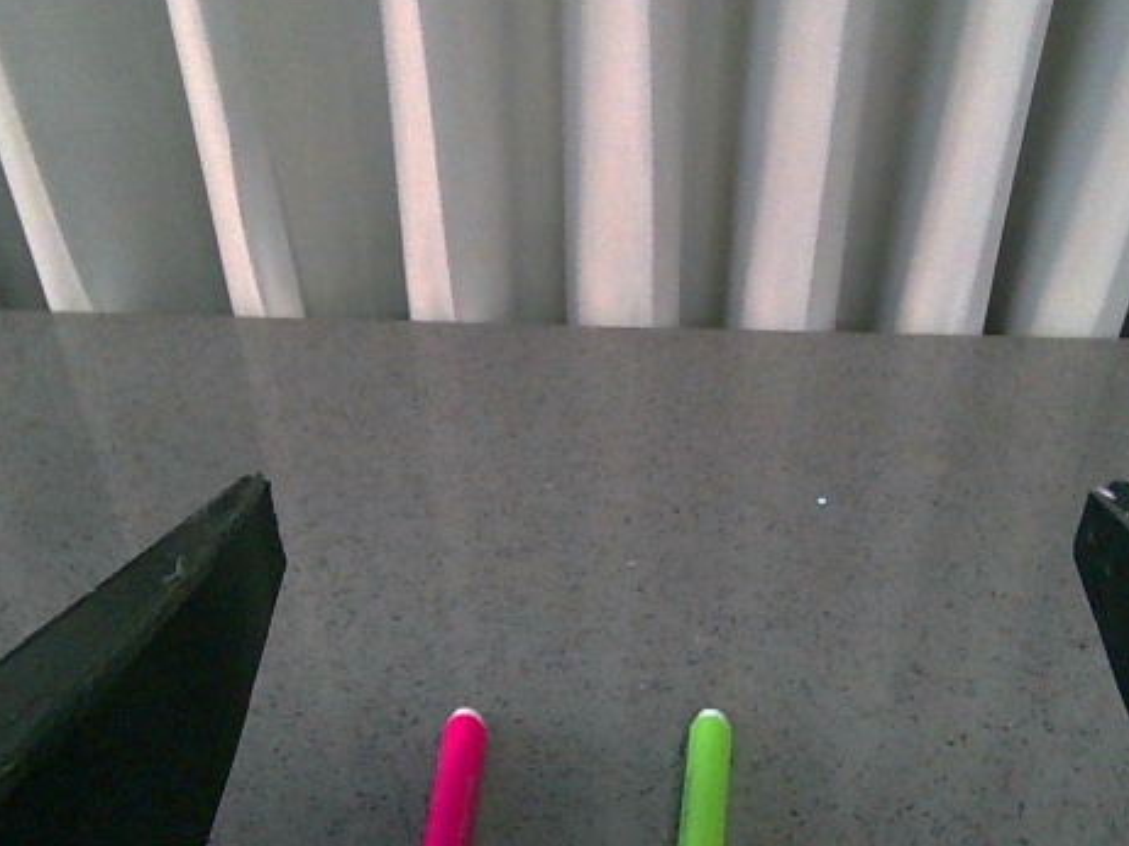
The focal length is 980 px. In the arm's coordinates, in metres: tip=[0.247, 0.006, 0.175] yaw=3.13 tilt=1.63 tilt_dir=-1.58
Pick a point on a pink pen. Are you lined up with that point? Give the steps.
Pink pen: pixel (460, 773)
Spot straight below the gripper: below the picture
Offset right in the picture ≈ -0.060 m
Offset up in the picture ≈ 0.161 m
Picture right, in the arm's axes = (cos(yaw), sin(yaw)) = (cos(3.13), sin(3.13)) = (-1.000, 0.012)
Picture up, in the arm's axes = (-sin(yaw), cos(yaw)) = (-0.012, -1.000)
Move = offset right × picture right + offset up × picture up = -0.060 × (-1.000, 0.012) + 0.161 × (-0.012, -1.000) = (0.058, -0.162) m
Target = tip + move = (0.247, 0.006) + (0.058, -0.162) = (0.305, -0.156) m
Length of the move = √(0.058² + (-0.162)²) = 0.172 m
Lined up (within 0.02 m)? 0.172 ≥ 0.02, so no
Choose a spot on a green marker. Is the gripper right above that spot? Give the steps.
Green marker: pixel (705, 810)
Spot straight below the gripper: below the picture
Offset right in the picture ≈ 0.029 m
Offset up in the picture ≈ 0.146 m
Picture right, in the arm's axes = (cos(yaw), sin(yaw)) = (cos(3.13), sin(3.13)) = (-1.000, 0.012)
Picture up, in the arm's axes = (-sin(yaw), cos(yaw)) = (-0.012, -1.000)
Move = offset right × picture right + offset up × picture up = 0.029 × (-1.000, 0.012) + 0.146 × (-0.012, -1.000) = (-0.031, -0.146) m
Target = tip + move = (0.247, 0.006) + (-0.031, -0.146) = (0.216, -0.140) m
Length of the move = √((-0.031)² + (-0.146)²) = 0.149 m
Lined up (within 0.02 m)? 0.149 ≥ 0.02, so no
